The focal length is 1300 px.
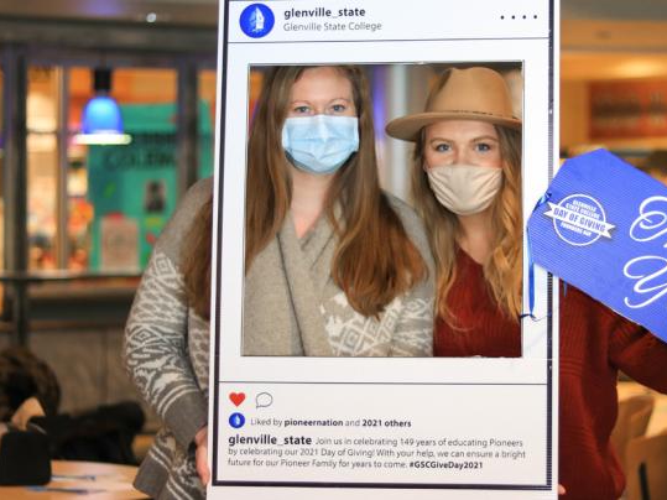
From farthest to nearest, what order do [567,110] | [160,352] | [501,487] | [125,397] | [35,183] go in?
[567,110] > [35,183] > [125,397] > [160,352] > [501,487]

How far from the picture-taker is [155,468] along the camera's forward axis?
2534mm

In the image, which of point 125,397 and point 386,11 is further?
point 125,397

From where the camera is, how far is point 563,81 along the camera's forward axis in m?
13.7

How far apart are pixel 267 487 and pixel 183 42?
879 cm

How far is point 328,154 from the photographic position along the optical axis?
217 cm

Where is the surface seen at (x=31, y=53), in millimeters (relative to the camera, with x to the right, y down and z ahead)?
(-2363, -1536, 10268)

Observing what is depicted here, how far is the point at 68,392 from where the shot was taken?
9.04 metres

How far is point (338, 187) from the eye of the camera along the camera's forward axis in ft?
7.21

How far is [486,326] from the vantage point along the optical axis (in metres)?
2.13

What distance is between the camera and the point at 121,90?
11.3 m

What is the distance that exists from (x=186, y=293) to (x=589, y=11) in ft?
23.4

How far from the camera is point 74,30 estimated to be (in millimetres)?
10281

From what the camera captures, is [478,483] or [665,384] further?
[665,384]

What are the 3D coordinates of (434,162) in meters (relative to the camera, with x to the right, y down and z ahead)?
(0.17, -0.15, 2.19)

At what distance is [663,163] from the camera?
38.1 feet

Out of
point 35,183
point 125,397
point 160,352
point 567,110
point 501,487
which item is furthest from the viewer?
point 567,110

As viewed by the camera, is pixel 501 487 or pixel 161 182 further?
pixel 161 182

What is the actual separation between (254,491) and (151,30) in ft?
28.8

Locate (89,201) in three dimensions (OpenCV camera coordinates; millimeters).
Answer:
(-2046, -411, 11000)

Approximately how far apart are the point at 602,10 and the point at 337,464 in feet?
24.6

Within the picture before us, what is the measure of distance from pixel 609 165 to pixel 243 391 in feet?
2.33

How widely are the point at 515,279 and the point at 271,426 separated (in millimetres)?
456
